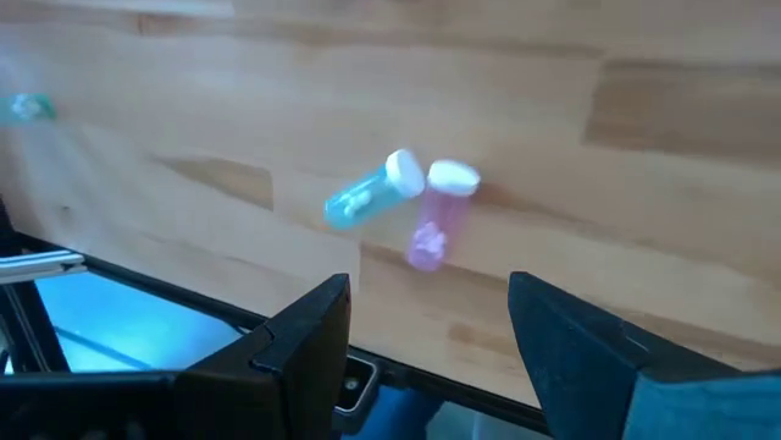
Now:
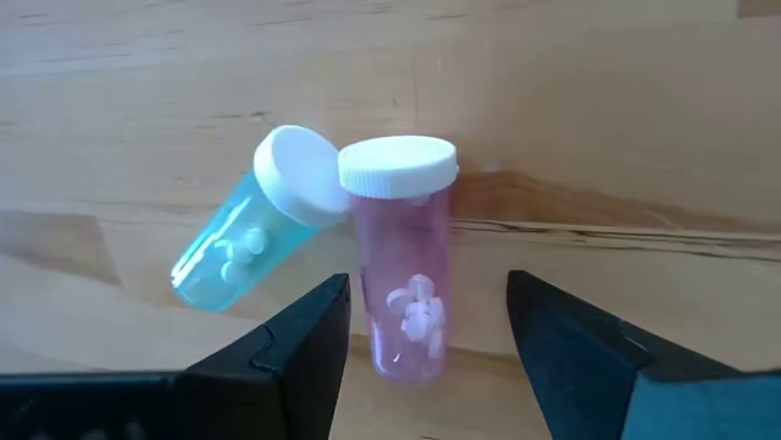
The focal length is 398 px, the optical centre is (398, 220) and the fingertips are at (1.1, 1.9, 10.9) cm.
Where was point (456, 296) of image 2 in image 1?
[461, 239]
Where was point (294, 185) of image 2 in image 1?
[404, 178]
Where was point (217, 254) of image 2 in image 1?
[345, 202]
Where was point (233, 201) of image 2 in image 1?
[365, 177]
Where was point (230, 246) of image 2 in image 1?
[352, 199]
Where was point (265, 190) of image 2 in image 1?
[391, 179]
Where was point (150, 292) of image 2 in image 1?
[290, 217]
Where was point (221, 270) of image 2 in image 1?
[344, 210]
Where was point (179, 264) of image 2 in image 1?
[325, 203]
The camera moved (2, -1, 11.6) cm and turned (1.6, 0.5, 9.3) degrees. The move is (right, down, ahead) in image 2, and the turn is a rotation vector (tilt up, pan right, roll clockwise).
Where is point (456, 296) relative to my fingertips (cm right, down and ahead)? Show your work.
In image 1: (461, 239)
Lens distortion: small
Without the rotation = (461, 239) rotated by (-1.6, -0.5, -9.3) degrees = (461, 240)
Parallax in y = 240 - 296 = -56 px
Pixels from centre = 240 - 220 = 20 px
Depth = (focal length · move down - pixels from centre · move ahead) / parallax = (398 · (-1) - 20 · 11.6) / (-56) = (-398 - 232) / (-56) = -630 / (-56) = 11.2 cm
Right of the camera = (x - centre x) · depth / focal length = (456 - 398) · 11.2 / 398 = 1.6 cm
Down from the camera = (y - centre y) · depth / focal length = (296 - 220) · 11.2 / 398 = 2.1 cm
Offset = (right, down, depth) - fingertips = (1.6, 2.1, 11.2) - (1.1, 1.9, 10.9) = (0.5, 0.2, 0.3) cm
Would closing now pinch that exact spot? yes
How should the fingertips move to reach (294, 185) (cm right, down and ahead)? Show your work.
In image 1: (404, 178)
Lens distortion: small
Without the rotation = (404, 178) rotated by (-1.6, -0.5, -9.3) degrees = (395, 189)
Parallax in x = 395 - 294 = 101 px
Pixels from centre = 395 - 398 = -3 px
Depth = (focal length · move right - pixels from centre · move ahead) / parallax = (398 · 2 - (-3) · 11.6) / 101 = (796 - (-34.8)) / 101 = 830.8 / 101 = 8.2 cm
Right of the camera = (x - centre x) · depth / focal length = (294 - 398) · 8.2 / 398 = -2.1 cm
Down from the camera = (y - centre y) · depth / focal length = (185 - 220) · 8.2 / 398 = -0.7 cm
Offset = (right, down, depth) - fingertips = (-2.1, -0.7, 8.2) - (1.1, 1.9, 10.9) = (-3.2, -2.6, -2.7) cm
Would closing now pinch that exact spot? no
